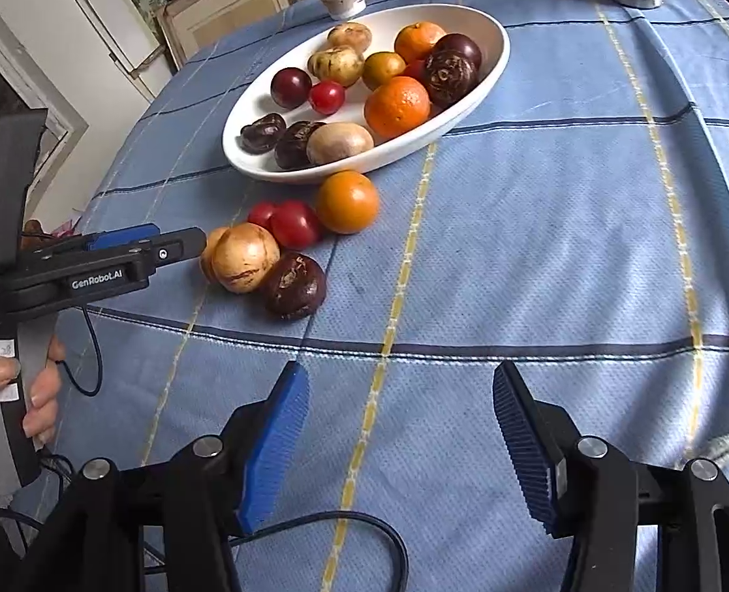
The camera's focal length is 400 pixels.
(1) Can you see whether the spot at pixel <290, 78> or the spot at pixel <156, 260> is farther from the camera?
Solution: the spot at pixel <290, 78>
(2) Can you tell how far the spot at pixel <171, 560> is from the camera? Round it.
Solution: approx. 5 cm
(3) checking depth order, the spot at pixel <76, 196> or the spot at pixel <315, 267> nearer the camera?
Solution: the spot at pixel <315, 267>
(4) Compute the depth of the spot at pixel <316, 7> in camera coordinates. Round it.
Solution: approx. 53 cm
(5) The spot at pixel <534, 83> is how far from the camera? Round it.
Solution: approx. 26 cm
